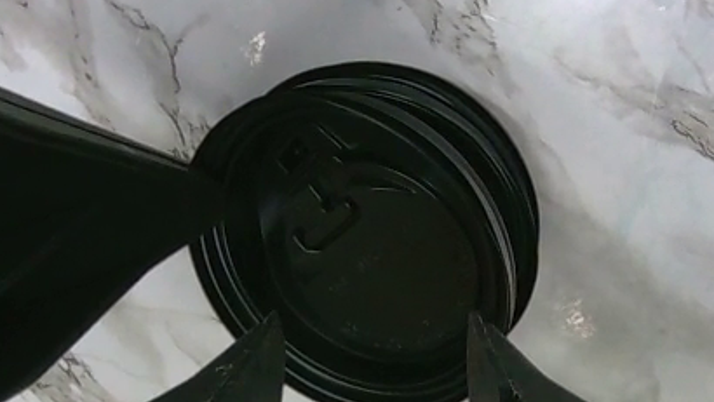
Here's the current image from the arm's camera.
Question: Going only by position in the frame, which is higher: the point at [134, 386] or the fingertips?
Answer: the fingertips

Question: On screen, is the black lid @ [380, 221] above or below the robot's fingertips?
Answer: above

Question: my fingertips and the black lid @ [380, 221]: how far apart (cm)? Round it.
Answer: 4 centimeters

